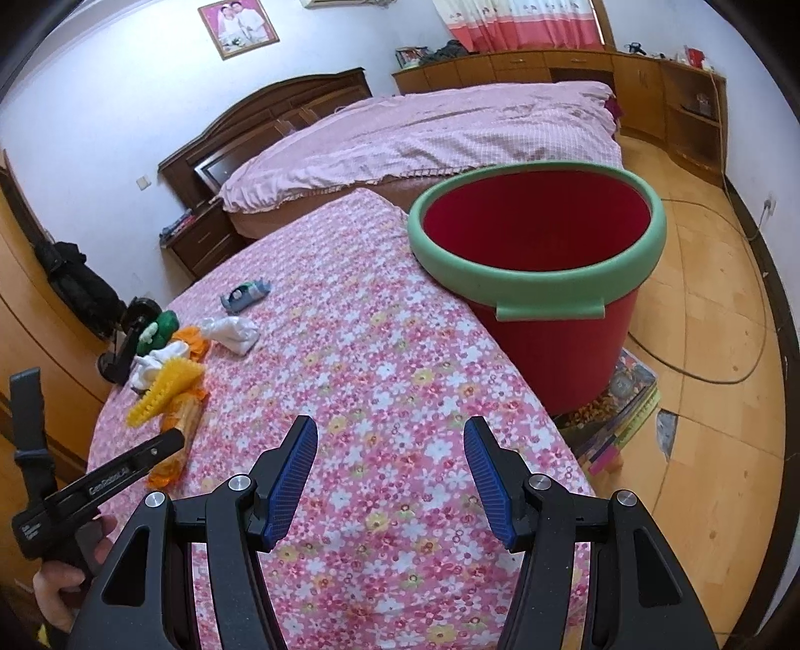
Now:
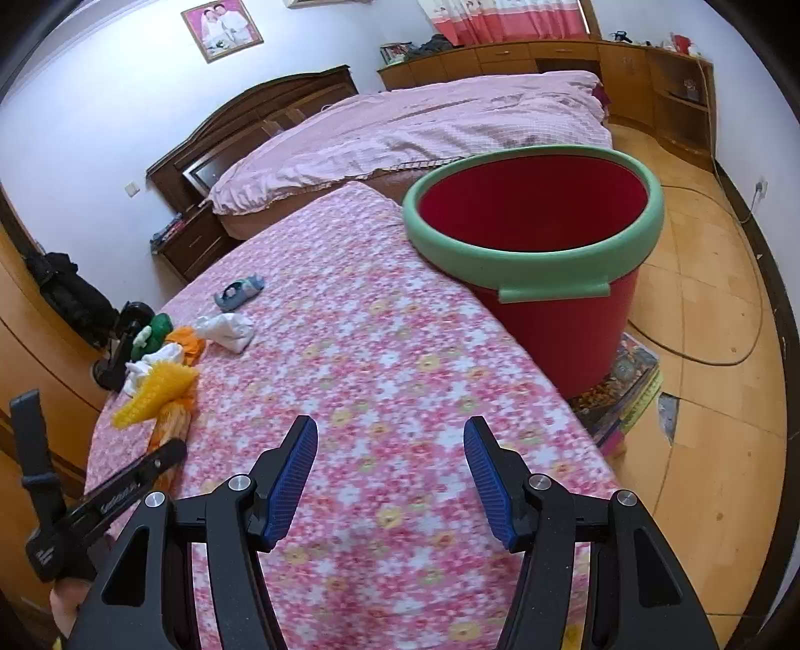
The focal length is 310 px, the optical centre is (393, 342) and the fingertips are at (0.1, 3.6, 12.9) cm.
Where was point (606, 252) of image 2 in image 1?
[603, 274]
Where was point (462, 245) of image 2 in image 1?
[462, 261]
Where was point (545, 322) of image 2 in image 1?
[540, 341]
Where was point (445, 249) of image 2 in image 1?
[446, 265]
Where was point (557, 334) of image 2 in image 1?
[551, 352]
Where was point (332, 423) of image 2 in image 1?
[328, 429]
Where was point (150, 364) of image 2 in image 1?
[160, 359]
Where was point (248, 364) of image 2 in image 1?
[251, 367]
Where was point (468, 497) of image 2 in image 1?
[452, 507]
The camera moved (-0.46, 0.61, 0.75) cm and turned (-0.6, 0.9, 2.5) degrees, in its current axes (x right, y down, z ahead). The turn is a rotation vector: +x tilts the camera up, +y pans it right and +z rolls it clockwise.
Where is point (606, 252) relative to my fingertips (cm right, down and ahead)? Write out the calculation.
Match in image 1: (603, 274)
Lens distortion: too large to triangulate
Depth by eye ≈ 15.5 cm
Right of the camera ≈ 13.4 cm
Down from the camera ≈ -5.7 cm
Offset = (right, down, depth) - fingertips = (13.4, -5.7, 15.5) - (0.1, 3.6, 12.9) = (13.3, -9.3, 2.6) cm
Would the fingertips close on that exact spot? no
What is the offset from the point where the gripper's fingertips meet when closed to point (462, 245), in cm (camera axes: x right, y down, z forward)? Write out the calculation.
Match in image 1: (462, 261)
Lens distortion: too large to triangulate
Depth by eye ≈ 20.2 cm
Right of the camera ≈ 4.7 cm
Down from the camera ≈ -6.7 cm
Offset = (right, down, depth) - fingertips = (4.7, -6.7, 20.2) - (0.1, 3.6, 12.9) = (4.6, -10.3, 7.3) cm
Would the fingertips close on that exact spot? no
